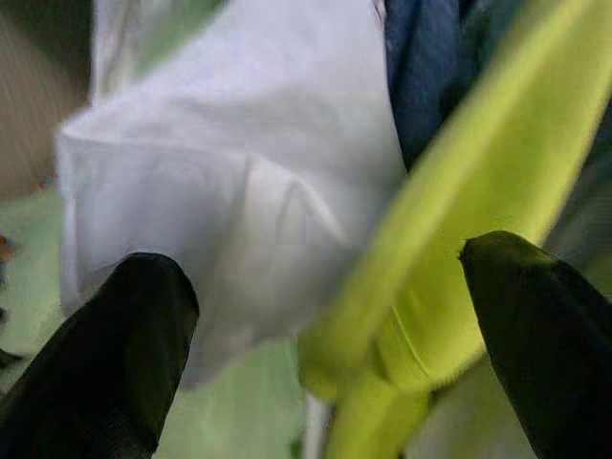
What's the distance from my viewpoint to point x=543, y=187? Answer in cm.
about 10.8 centimeters

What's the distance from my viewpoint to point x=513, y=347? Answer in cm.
about 8.1 centimeters

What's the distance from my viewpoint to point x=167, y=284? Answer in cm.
about 7.9 centimeters

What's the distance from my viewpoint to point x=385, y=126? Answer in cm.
about 13.4 centimeters

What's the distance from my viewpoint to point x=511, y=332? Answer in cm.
about 8.1 centimeters

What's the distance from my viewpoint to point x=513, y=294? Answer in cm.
about 7.9 centimeters

